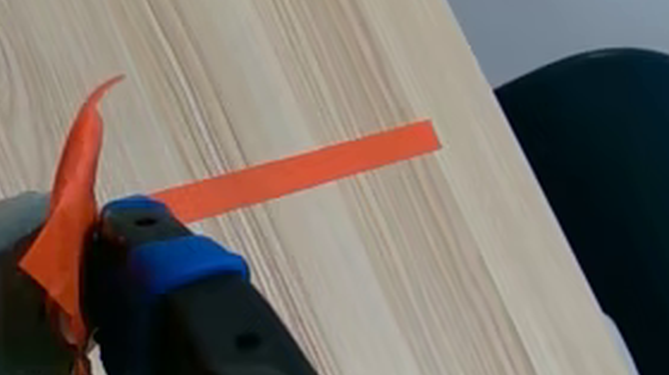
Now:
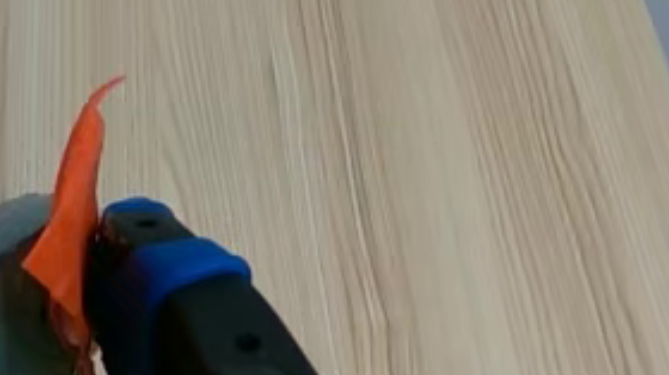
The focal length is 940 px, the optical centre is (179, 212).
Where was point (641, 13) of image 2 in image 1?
out of view
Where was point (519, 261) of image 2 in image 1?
out of view
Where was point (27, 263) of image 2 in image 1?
on the gripper
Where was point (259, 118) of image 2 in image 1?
out of view
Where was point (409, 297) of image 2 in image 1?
out of view
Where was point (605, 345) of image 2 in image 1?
out of view
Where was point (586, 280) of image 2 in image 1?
out of view
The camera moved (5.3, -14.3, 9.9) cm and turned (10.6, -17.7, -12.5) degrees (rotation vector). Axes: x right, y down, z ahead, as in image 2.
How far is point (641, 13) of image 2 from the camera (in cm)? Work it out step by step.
In image 1: out of view, so can't triangulate
Estimated depth ≈ 59.4 cm
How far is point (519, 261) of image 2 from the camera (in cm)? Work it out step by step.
In image 1: out of view, so can't triangulate
Estimated depth ≈ 48.9 cm
